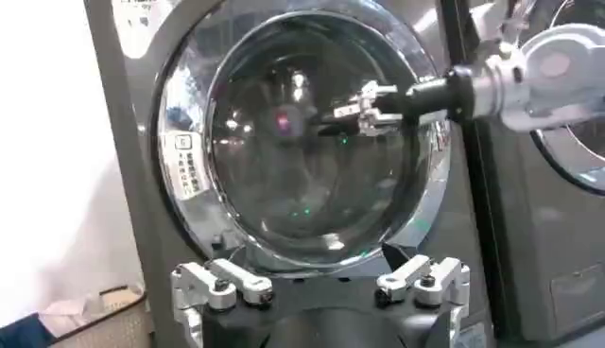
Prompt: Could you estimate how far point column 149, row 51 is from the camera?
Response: Approx. 49.1 centimeters.

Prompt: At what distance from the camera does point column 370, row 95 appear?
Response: Approx. 32.7 centimeters.

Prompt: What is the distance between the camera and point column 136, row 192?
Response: Approx. 50.3 centimeters.

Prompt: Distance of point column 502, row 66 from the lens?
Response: Approx. 32.6 centimeters.

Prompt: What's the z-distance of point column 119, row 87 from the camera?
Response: Approx. 49.1 centimeters.

